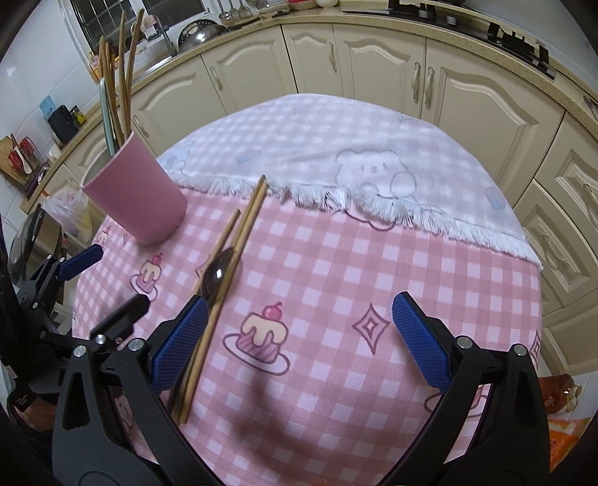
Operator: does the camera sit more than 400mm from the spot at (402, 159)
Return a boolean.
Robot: false
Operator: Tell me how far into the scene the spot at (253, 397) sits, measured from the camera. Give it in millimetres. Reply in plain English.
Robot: The picture puts the spot at (253, 397) at a depth of 130mm.
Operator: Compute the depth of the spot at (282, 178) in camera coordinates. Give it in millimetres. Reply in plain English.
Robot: The range from the camera to the spot at (282, 178) is 228mm.
